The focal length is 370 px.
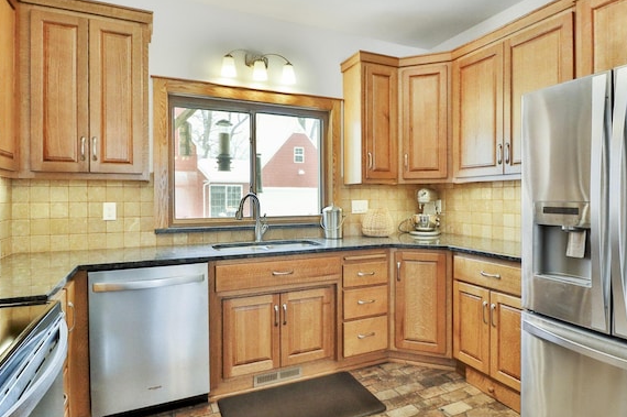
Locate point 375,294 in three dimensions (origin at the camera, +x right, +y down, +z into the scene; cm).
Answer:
(45, 62, 271)

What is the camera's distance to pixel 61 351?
1204mm

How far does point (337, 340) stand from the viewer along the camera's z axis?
260 cm

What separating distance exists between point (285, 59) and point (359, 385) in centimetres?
248

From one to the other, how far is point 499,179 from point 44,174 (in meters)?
2.84

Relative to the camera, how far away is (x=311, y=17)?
9.71ft

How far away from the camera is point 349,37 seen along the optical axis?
3.25 metres

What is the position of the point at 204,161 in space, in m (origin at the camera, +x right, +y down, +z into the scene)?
(-0.83, -0.36, 2.86)

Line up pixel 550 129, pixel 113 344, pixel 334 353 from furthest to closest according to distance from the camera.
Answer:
1. pixel 334 353
2. pixel 113 344
3. pixel 550 129

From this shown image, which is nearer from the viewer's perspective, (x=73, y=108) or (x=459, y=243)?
(x=73, y=108)

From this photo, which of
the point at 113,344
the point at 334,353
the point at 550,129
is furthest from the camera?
the point at 334,353

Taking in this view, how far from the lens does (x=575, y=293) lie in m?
1.55

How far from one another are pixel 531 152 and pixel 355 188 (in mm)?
1699

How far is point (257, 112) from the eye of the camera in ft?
9.85

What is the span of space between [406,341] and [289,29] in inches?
103

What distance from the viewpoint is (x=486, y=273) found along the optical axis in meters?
2.27

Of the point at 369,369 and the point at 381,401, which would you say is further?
the point at 369,369

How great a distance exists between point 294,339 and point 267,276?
47 centimetres

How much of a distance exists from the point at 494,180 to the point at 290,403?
2.07 m

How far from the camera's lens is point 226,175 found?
9.63 feet

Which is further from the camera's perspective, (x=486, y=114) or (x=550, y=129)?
(x=486, y=114)

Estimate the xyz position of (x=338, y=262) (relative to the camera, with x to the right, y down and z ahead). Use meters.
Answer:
(0.17, 0.37, 2.58)

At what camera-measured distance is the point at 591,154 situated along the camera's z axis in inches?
57.3
